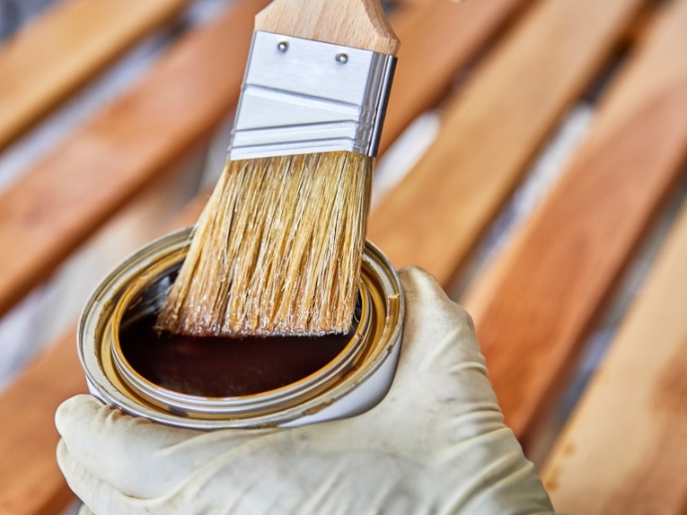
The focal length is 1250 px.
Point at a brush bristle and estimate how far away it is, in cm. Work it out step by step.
Position in the image: (275, 248)
Edge pixels: (178, 333), (372, 159)
Span in the image = √((372 - 178)² + (333 - 159)²) = 261 px
Actual span ≈ 8.3 cm
Depth = focal length × actual span / span in the image = 1250 × 8.3 / 261 = 39.8 cm
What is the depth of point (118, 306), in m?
0.397
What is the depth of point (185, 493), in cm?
37.0
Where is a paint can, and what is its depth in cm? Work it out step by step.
Position in the image: (233, 363)
Edge pixels: (77, 344), (395, 361)
Span in the image = √((395 - 77)² + (361 - 344)²) = 318 px
Actual span ≈ 9.9 cm
Depth = focal length × actual span / span in the image = 1250 × 9.9 / 318 = 38.9 cm
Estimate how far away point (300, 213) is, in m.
0.397
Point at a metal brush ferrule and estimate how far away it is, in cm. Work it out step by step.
Position in the image: (309, 98)
Edge pixels: (237, 110), (390, 85)
Span in the image = √((390 - 237)² + (110 - 85)²) = 155 px
Actual span ≈ 4.7 cm
Depth = focal length × actual span / span in the image = 1250 × 4.7 / 155 = 37.9 cm
